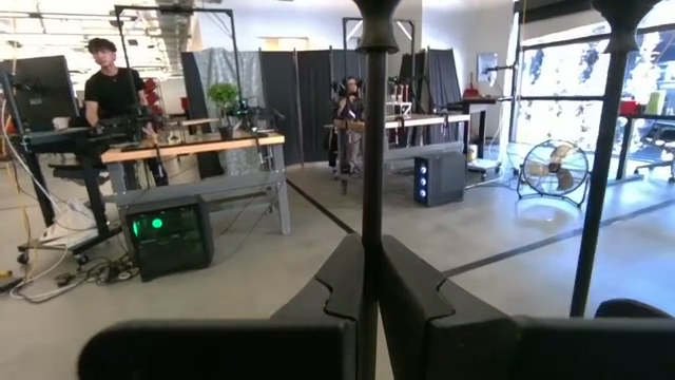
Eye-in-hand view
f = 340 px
quick check: the spot at pixel (19, 343) or the spot at pixel (256, 101) closer to cam?
Options: the spot at pixel (19, 343) | the spot at pixel (256, 101)
Answer:
the spot at pixel (19, 343)
From the camera, how far is the spot at pixel (229, 231)?
Options: 3.10 meters | 6.69 meters
Answer:
3.10 meters
Measured from the camera, is the spot at pixel (173, 289) farther than the spot at pixel (393, 100)?
Options: Yes | No
Answer:
No
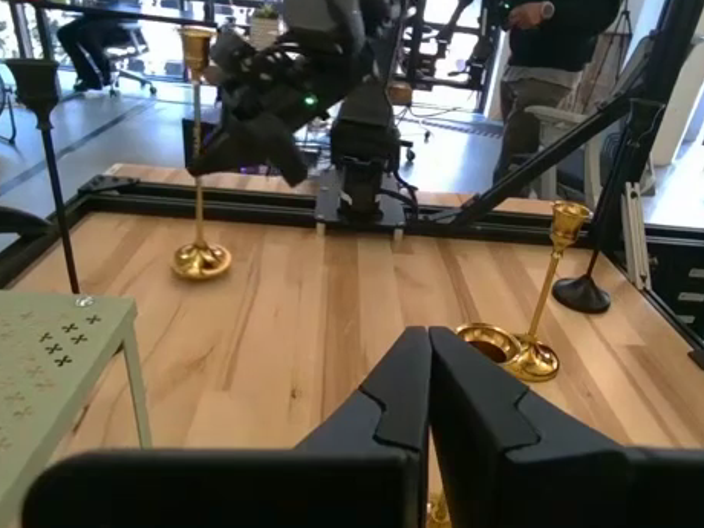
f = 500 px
quick check: the spot at pixel (459, 127) or the spot at pixel (325, 317) closer to cam?
Options: the spot at pixel (459, 127) | the spot at pixel (325, 317)
Answer:
the spot at pixel (325, 317)
From the camera, how far is the spot at pixel (213, 172)?
Options: 0.29 meters | 0.50 meters | 1.44 meters | 0.85 meters
Answer:
0.50 meters
Measured from the camera, is the spot at pixel (430, 404) farther than the spot at pixel (680, 205)?
Options: No | Yes
Answer:
No
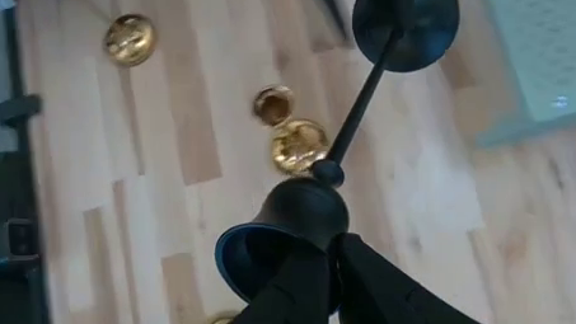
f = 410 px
quick check: the spot at pixel (201, 112) or the spot at pixel (289, 225) closer to cam?
Options: the spot at pixel (201, 112) | the spot at pixel (289, 225)
Answer:
the spot at pixel (289, 225)
From the camera, how far is the spot at pixel (66, 106)?
Options: 2.18 meters | 1.06 meters | 4.51 meters | 0.51 meters
Answer:
0.51 meters
Measured from the camera, is the spot at pixel (556, 78) farther than the spot at pixel (329, 55)?
Options: No | Yes
Answer:
No
